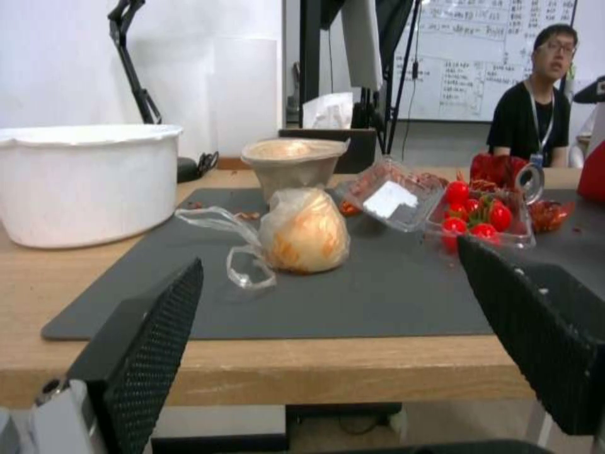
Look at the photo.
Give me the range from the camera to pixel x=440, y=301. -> Roughly 25.3 cm.
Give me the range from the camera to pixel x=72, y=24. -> Roughly 72.3 cm.
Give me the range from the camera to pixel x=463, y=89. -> Roughly 248.6 cm.
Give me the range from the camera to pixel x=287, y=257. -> Roughly 28.4 cm.
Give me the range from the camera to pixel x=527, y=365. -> Roughly 8.3 cm.
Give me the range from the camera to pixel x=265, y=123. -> Roughly 76.0 cm.
